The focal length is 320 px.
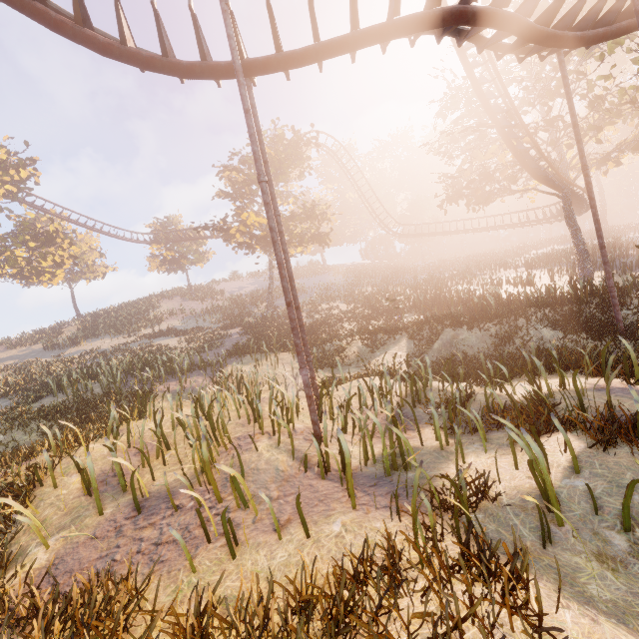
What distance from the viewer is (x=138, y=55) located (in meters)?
7.23

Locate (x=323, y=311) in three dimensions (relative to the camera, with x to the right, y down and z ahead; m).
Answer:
(0.40, -0.75, 28.39)

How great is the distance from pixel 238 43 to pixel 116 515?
31.9ft

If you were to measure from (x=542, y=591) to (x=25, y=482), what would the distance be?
9024 millimetres

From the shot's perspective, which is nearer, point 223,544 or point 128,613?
point 128,613

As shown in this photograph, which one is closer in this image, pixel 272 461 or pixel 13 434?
pixel 272 461

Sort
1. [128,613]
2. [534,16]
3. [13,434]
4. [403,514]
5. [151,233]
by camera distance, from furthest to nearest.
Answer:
1. [151,233]
2. [534,16]
3. [13,434]
4. [403,514]
5. [128,613]

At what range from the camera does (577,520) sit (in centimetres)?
357

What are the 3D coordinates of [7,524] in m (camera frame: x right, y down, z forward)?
(-5.64, 3.71, 5.78)

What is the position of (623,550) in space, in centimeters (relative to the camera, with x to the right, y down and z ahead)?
(304, 231, 320)

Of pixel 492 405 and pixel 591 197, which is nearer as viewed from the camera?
pixel 492 405

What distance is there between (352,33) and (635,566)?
990cm

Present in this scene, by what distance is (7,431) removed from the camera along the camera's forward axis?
11070mm

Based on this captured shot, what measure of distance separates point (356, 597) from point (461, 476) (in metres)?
1.65

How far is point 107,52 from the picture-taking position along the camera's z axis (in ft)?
23.5

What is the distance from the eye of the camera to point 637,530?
332 cm

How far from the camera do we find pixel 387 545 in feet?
11.3

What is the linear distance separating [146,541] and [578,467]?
614 cm

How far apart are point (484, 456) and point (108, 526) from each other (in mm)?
6147

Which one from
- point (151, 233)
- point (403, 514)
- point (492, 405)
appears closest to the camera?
point (403, 514)

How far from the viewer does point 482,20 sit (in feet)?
24.1

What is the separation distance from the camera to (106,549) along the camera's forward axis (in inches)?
184

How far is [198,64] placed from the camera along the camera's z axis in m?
7.41
